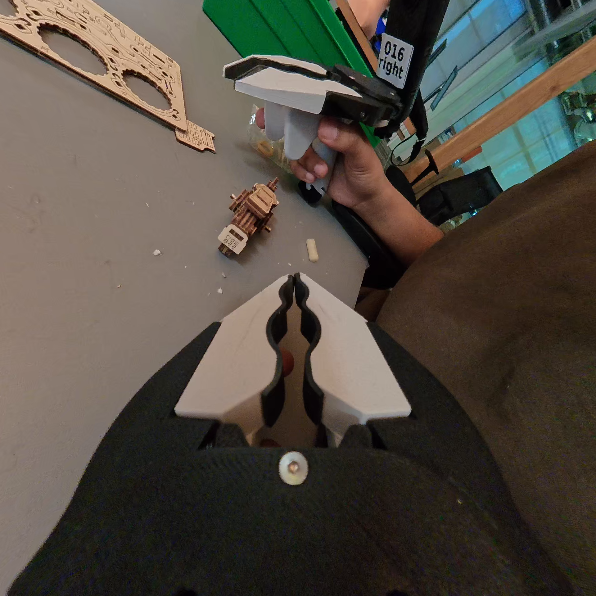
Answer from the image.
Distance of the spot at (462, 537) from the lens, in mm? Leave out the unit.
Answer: 42
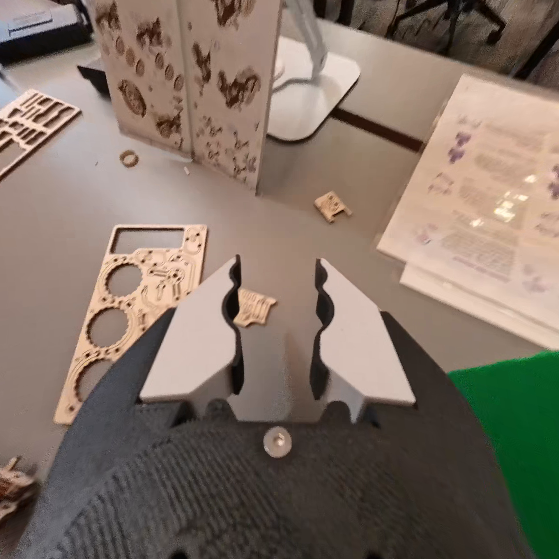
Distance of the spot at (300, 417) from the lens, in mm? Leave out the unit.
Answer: 168
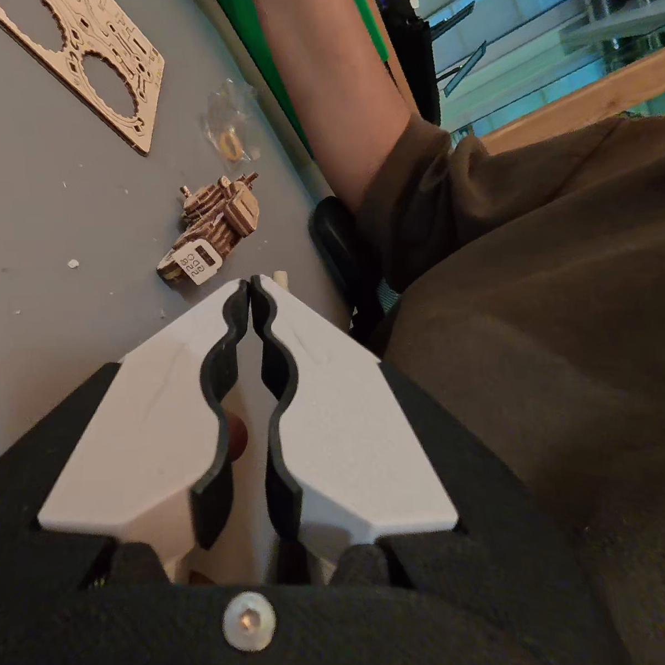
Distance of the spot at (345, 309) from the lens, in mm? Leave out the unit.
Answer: 426
